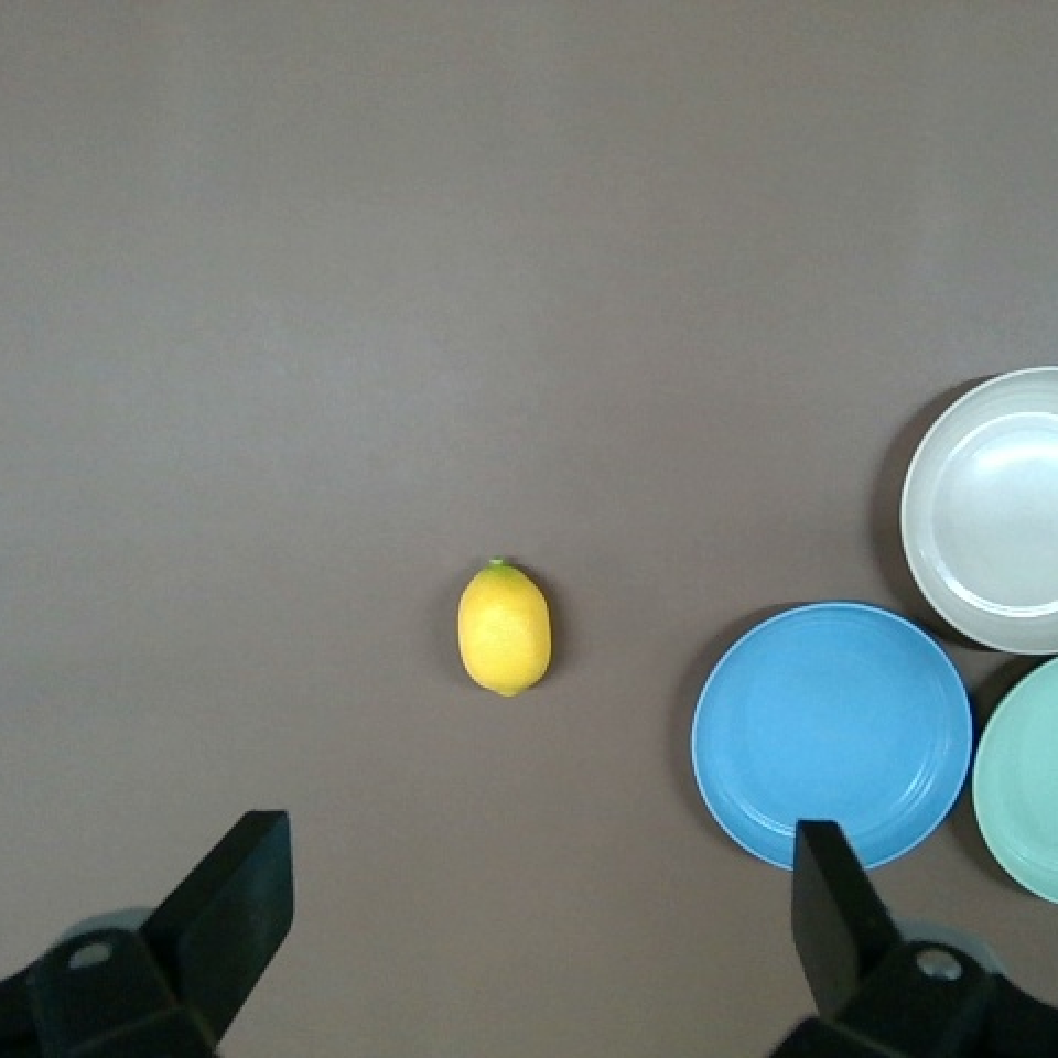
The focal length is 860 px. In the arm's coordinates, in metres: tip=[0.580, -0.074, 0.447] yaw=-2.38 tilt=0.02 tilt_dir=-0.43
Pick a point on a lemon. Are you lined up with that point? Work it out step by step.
Lemon: at (505, 622)
Where the gripper would land: (589, 582)
Error right in the image: about -0.053 m
Error up in the image: about -0.018 m
Image right, in the arm's axes = (cos(yaw), sin(yaw)) = (cos(-2.38), sin(-2.38)) = (-0.724, -0.690)
Image up, in the arm's axes = (-sin(yaw), cos(yaw)) = (0.690, -0.724)
Move = error right * image right + error up * image up = -0.053 * (-0.724, -0.690) + (-0.018) * (0.690, -0.724) = (0.026, 0.050) m
Target = tip + move = (0.580, -0.074) + (0.026, 0.050) = (0.606, -0.024) m
Distance to move = sqrt(0.026^2 + 0.050^2) = 0.056 m
Lined up (within 0.02 m)? 0.056 >= 0.02, so no
